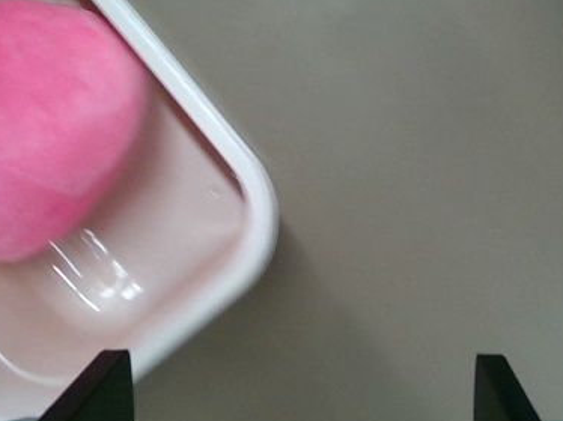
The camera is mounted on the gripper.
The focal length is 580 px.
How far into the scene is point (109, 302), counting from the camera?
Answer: 19.4 in
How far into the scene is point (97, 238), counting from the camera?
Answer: 19.2 in
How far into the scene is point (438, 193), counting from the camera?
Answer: 18.8 in
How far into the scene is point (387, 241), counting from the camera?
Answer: 19.1 in
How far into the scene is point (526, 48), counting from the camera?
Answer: 18.0 in
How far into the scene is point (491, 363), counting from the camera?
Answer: 5.5 in
